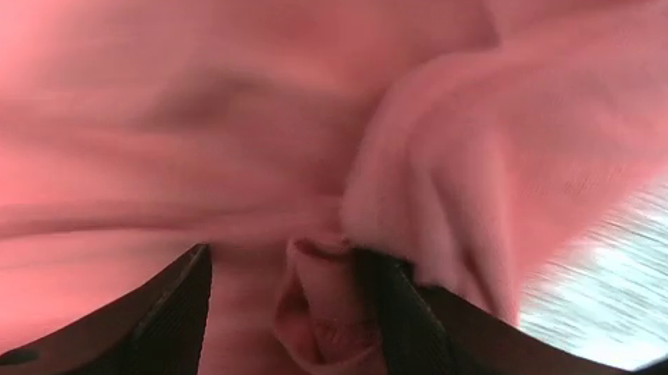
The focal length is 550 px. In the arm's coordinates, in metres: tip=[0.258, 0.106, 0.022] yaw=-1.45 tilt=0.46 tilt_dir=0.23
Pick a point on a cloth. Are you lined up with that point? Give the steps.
Cloth: at (286, 56)
Spot straight below the gripper: (293, 253)
Error right in the picture ≈ -0.002 m
Error up in the picture ≈ 0.053 m
Picture right, in the arm's axes = (cos(yaw), sin(yaw)) = (cos(-1.45), sin(-1.45)) = (0.121, -0.993)
Picture up, in the arm's axes = (-sin(yaw), cos(yaw)) = (0.993, 0.121)
Move = error right × picture right + error up × picture up = -0.002 × (0.121, -0.993) + 0.053 × (0.993, 0.121) = (0.052, 0.008) m
Target = tip + move = (0.258, 0.106) + (0.052, 0.008) = (0.310, 0.114) m
Distance to move = √(0.052² + 0.008²) = 0.053 m
Lined up (within 0.02 m)? 0.053 ≥ 0.02, so no
